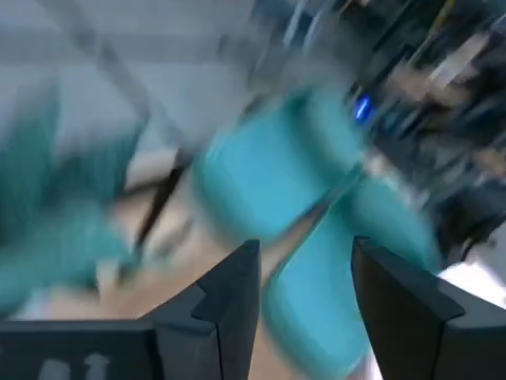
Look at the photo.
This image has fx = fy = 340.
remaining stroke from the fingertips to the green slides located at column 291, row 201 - 14.0 centimetres
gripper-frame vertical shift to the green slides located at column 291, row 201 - down by 3.6 centimetres
